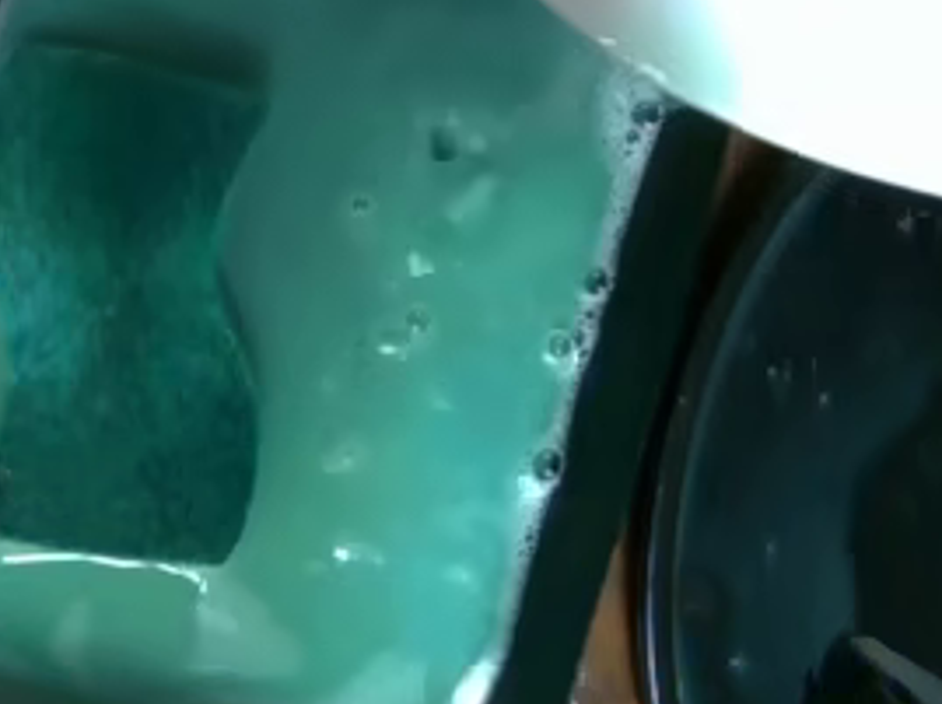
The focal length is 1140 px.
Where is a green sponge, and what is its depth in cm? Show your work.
Pixel: (106, 145)
Endpoints: (103, 550), (113, 56)
Size in the image = sqrt((113 - 103)^2 + (550 - 56)^2) = 494 px
Physical size ≈ 11.2 cm
Depth = focal length * physical size / size in the image = 1140 * 11.2 / 494 = 25.8 cm
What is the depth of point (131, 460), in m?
0.254
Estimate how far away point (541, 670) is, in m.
0.289
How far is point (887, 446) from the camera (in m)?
0.329
